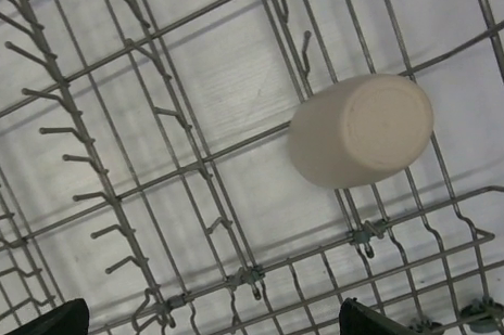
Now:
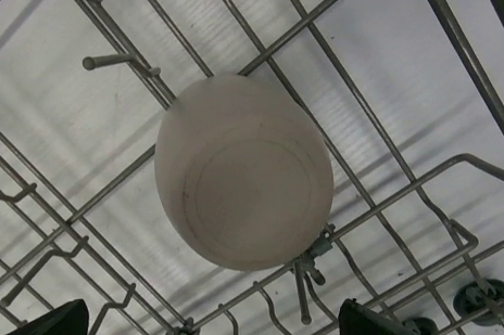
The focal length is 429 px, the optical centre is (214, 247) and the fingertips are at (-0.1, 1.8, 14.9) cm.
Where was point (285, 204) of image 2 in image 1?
[407, 130]
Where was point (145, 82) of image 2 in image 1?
[295, 78]
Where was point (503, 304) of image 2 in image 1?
[500, 312]
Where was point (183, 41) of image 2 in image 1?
[328, 64]
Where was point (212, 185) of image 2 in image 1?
[368, 108]
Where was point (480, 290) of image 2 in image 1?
[484, 299]
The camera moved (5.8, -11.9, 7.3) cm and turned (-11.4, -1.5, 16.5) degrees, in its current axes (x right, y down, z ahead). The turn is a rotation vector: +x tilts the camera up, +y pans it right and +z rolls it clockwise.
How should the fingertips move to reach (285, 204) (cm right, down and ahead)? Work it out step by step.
In image 1: (407, 130)
Lens distortion: small
With the camera's turn undone = (407, 130) rotated by (11.4, 1.5, -16.5) degrees = (381, -29)
Disparity in y = -29 - 204 = -233 px
Pixels from centre = -29 - 247 = -276 px
Depth = (focal length · move down - pixels from centre · move ahead) / disparity = (429 · (-11.9) - (-276) · 7.3) / (-233) = (-5105.1 - (-2014.8)) / (-233) = -3090.3 / (-233) = 13.3 cm
Right of the camera = (x - centre x) · depth / focal length = (285 - 214) · 13.3 / 429 = 2.2 cm
Down from the camera = (y - centre y) · depth / focal length = (204 - 247) · 13.3 / 429 = -1.3 cm
Offset = (right, down, depth) - fingertips = (2.2, -1.3, 13.3) - (-0.1, 1.8, 14.9) = (2.3, -3.1, -1.6) cm
Between the fingers? no
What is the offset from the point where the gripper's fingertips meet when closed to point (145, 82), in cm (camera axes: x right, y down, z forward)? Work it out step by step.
In image 1: (295, 78)
Lens distortion: small
With the camera's turn undone = (295, 78) rotated by (11.4, 1.5, -16.5) degrees = (246, -51)
Disparity in y = -51 - 82 = -133 px
Pixels from centre = -51 - 247 = -298 px
Depth = (focal length · move down - pixels from centre · move ahead) / disparity = (429 · (-11.9) - (-298) · 7.3) / (-133) = (-5105.1 - (-2175.4)) / (-133) = -2929.7 / (-133) = 22.0 cm
Right of the camera = (x - centre x) · depth / focal length = (145 - 214) · 22.0 / 429 = -3.5 cm
Down from the camera = (y - centre y) · depth / focal length = (82 - 247) · 22.0 / 429 = -8.5 cm
Offset = (right, down, depth) - fingertips = (-3.5, -8.5, 22.0) - (-0.1, 1.8, 14.9) = (-3.4, -10.3, 7.1) cm
Between the fingers? no
